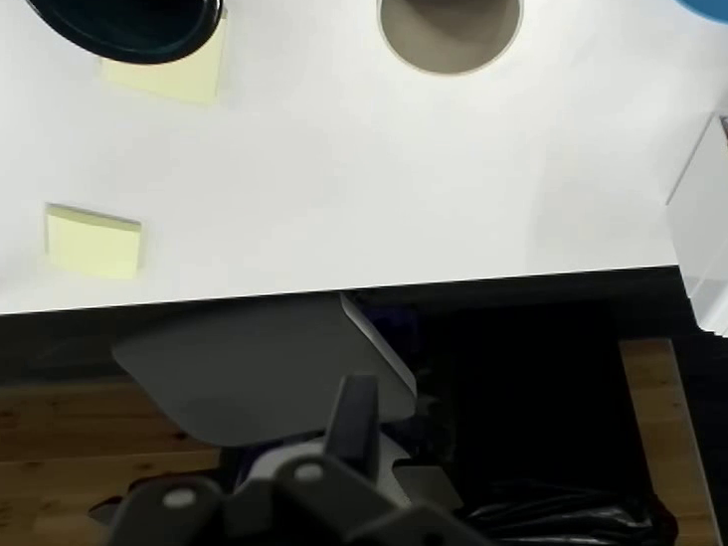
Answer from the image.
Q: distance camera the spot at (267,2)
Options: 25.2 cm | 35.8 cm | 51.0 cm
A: 51.0 cm
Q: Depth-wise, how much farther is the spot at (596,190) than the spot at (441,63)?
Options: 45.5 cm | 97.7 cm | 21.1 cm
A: 21.1 cm
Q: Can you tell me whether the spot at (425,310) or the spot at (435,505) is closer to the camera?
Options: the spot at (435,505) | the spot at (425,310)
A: the spot at (435,505)
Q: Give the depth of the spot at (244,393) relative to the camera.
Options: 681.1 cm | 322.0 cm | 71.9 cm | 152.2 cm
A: 152.2 cm
